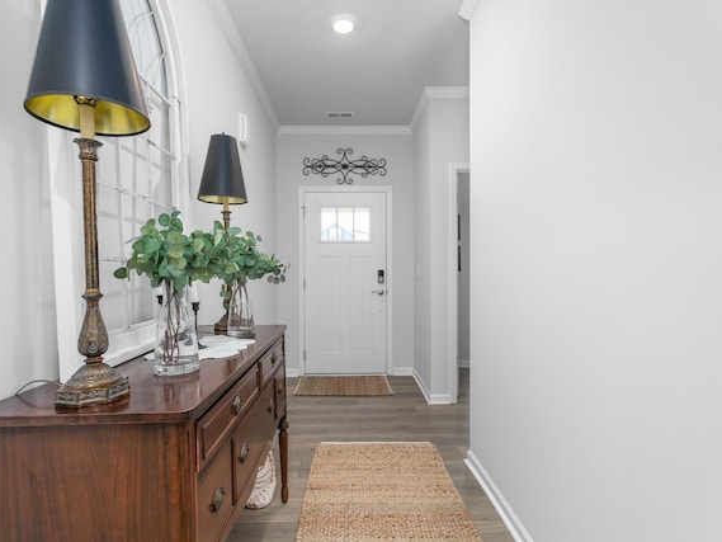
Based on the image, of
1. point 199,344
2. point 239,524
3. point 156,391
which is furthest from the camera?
point 239,524

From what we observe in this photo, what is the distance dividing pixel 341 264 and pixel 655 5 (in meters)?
3.69

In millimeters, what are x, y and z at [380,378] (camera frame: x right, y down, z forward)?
(198, 1131, 4385)

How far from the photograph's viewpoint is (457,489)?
2.21 meters

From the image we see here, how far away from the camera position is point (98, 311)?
888mm

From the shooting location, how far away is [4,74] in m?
0.91

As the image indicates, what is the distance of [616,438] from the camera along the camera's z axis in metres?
1.17

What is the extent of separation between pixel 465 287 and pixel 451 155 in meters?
1.92

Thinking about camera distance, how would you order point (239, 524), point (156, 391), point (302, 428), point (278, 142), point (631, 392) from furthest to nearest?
1. point (278, 142)
2. point (302, 428)
3. point (239, 524)
4. point (631, 392)
5. point (156, 391)

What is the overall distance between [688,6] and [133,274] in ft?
5.57

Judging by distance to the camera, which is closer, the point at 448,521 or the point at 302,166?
the point at 448,521

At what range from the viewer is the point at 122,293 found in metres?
1.37

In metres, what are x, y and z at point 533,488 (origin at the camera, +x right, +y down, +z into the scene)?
(0.68, 0.85, 1.66)

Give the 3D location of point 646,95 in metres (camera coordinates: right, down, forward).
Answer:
(0.70, -0.43, 1.05)

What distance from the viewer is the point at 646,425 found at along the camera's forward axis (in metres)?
1.05

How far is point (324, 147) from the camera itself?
4511mm

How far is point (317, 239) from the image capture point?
453 centimetres

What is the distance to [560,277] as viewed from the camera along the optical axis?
1469mm

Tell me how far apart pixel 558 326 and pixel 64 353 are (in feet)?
4.90

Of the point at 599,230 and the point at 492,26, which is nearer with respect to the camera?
the point at 599,230

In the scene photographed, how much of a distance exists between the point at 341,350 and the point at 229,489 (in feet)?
11.5

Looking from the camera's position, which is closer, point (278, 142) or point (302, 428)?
point (302, 428)

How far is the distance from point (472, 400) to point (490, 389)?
357 mm
